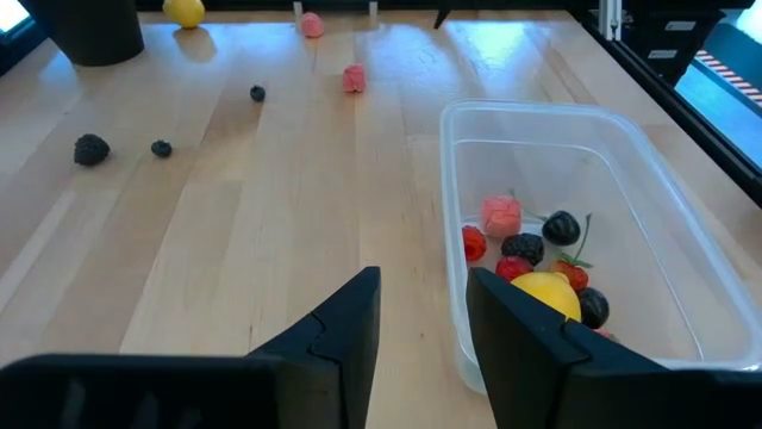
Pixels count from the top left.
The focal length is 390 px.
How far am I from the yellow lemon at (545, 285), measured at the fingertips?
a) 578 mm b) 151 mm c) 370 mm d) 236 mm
b
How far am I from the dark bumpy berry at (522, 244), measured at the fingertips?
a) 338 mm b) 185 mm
b
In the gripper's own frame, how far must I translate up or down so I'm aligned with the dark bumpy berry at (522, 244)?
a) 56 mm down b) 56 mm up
a
